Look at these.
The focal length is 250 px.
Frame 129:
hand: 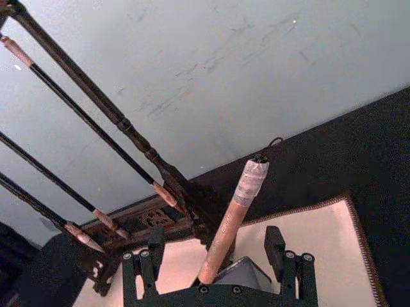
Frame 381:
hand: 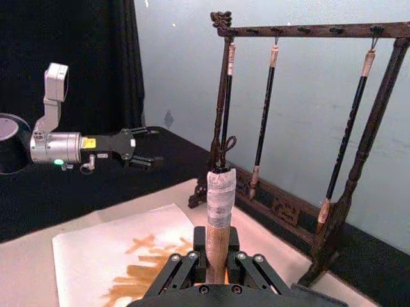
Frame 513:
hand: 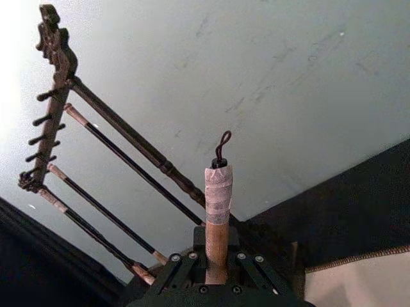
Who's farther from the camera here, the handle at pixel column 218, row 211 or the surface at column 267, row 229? the surface at column 267, row 229
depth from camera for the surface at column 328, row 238 approx. 30.3 cm
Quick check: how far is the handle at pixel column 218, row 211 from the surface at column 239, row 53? approx. 26.9 cm
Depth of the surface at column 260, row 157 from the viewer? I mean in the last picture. approx. 42.2 cm
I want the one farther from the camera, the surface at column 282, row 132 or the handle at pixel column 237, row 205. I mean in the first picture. the surface at column 282, row 132
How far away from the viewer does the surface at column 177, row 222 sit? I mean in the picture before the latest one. approx. 48.2 cm
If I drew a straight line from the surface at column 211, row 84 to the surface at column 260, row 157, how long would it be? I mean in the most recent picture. approx. 14.4 cm
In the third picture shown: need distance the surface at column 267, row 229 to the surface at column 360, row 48 approx. 23.3 cm
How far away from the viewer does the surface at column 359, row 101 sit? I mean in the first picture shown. approx. 36.2 cm
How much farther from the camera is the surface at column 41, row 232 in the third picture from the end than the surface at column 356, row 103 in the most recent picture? 56.4 cm
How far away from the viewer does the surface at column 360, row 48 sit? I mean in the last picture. approx. 28.4 cm
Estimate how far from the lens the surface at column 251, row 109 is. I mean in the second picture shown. approx. 64.8 cm
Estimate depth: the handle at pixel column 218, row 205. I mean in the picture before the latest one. approx. 12.2 cm
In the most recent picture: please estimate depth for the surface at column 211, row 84 approx. 37.9 cm
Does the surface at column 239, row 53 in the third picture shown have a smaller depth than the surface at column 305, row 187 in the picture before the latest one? yes
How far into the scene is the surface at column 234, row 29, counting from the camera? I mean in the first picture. approx. 33.5 cm
